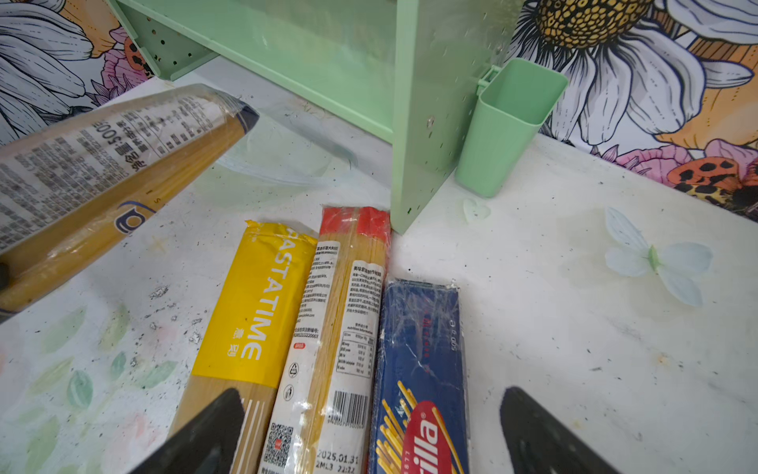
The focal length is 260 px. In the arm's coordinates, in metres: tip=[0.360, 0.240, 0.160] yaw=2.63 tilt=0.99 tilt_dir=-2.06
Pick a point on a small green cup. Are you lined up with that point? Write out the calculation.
Small green cup: at (517, 101)
Where the gripper would land, going straight down: (375, 409)
Error right in the picture: about 0.164 m
Error up in the picture: about 0.276 m
Picture right, in the arm's axes = (cos(yaw), sin(yaw)) = (cos(2.63), sin(2.63)) = (-0.872, 0.490)
Picture up, in the arm's axes = (-sin(yaw), cos(yaw)) = (-0.490, -0.872)
Move = error right * picture right + error up * picture up = 0.164 * (-0.872, 0.490) + 0.276 * (-0.490, -0.872) = (-0.278, -0.160) m
Goal = tip + move = (0.360, 0.240) + (-0.278, -0.160) = (0.082, 0.080) m
Length of the move = sqrt((-0.278)^2 + (-0.160)^2) = 0.321 m
Lined up (within 0.02 m)? 0.321 >= 0.02, so no
